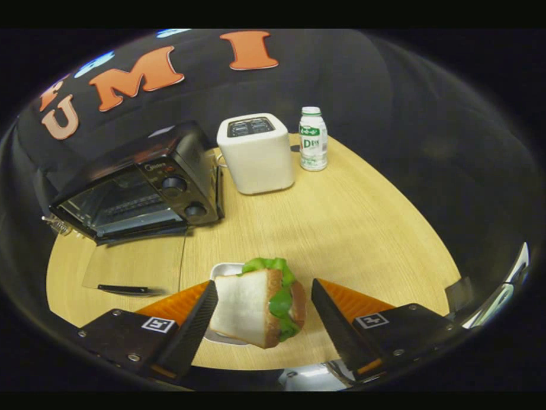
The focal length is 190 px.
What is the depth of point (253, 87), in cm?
47.7
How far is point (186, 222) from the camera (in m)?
0.345
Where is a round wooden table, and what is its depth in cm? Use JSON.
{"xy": [352, 234], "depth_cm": 30.3}
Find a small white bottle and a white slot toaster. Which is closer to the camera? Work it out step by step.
Small white bottle: at (313, 138), depth: about 35.9 cm
White slot toaster: at (257, 154), depth: about 31.4 cm
Comparison: 31.4 < 35.9
Closer to the camera: white slot toaster
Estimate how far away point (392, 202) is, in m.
0.332
